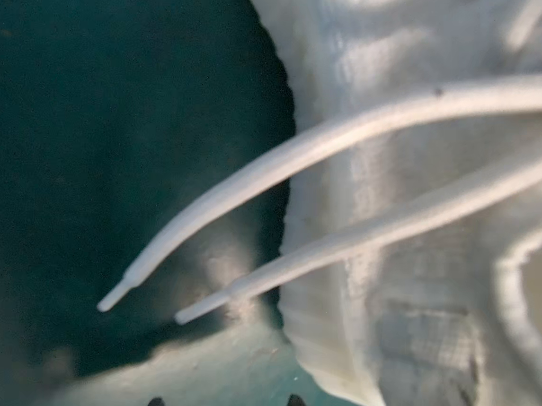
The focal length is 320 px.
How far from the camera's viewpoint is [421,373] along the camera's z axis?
0.252 ft

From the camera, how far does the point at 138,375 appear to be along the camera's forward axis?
0.337ft

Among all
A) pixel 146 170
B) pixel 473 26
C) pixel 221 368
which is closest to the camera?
pixel 473 26

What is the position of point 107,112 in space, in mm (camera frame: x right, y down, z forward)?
(-46, -24, 85)

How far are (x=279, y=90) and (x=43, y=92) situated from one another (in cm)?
6.9

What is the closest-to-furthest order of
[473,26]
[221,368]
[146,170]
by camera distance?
[473,26] < [146,170] < [221,368]

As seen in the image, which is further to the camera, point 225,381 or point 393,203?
point 225,381

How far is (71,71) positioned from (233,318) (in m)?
0.09

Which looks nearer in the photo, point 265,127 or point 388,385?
point 388,385

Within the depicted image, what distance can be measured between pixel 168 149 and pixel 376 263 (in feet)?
0.21

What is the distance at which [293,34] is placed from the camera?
0.08m

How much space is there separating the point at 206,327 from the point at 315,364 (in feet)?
0.13

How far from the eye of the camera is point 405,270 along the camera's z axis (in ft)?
0.26

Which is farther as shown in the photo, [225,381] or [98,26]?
[225,381]

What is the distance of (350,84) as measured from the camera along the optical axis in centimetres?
7.5

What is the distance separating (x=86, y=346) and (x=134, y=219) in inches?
1.66

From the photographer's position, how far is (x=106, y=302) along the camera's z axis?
9.4 cm

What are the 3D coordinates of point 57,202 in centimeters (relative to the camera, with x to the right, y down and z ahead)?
(-6.1, 0.0, 8.3)

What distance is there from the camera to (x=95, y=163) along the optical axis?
86 millimetres

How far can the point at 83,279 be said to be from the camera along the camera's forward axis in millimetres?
90

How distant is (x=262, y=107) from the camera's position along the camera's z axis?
10.6cm

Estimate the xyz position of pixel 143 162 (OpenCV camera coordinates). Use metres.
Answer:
(-0.039, -0.011, 0.092)
